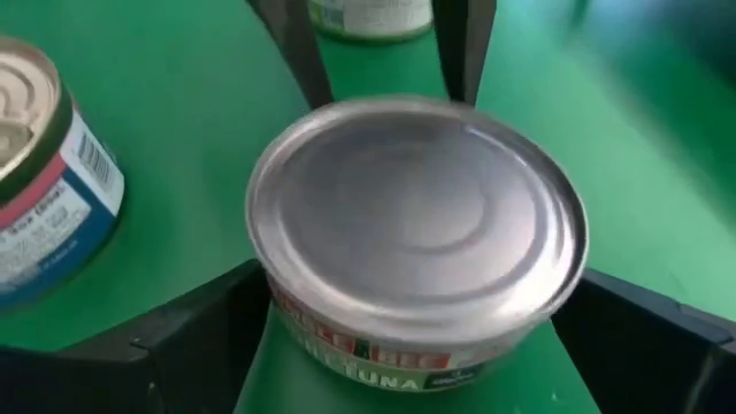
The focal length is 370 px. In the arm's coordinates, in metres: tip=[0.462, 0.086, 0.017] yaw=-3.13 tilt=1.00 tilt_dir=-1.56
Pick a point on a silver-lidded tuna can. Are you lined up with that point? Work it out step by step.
Silver-lidded tuna can: at (416, 235)
Going straight down, the gripper lands at: (407, 271)
Offset right in the image ≈ 0.000 m
Offset up in the image ≈ -0.004 m
Image right, in the arm's axes = (cos(yaw), sin(yaw)) = (cos(-3.13), sin(-3.13)) = (-1.000, -0.012)
Image up, in the arm's axes = (-sin(yaw), cos(yaw)) = (0.012, -1.000)
Move = offset right * image right + offset up * image up = 0.000 * (-1.000, -0.012) + (-0.004) * (0.012, -1.000) = (0.000, 0.004) m
Target = tip + move = (0.462, 0.086) + (0.000, 0.004) = (0.462, 0.090) m
Distance to move = sqrt(0.000^2 + 0.004^2) = 0.004 m
Lined up (within 0.02 m)? 0.004 < 0.02, so yes
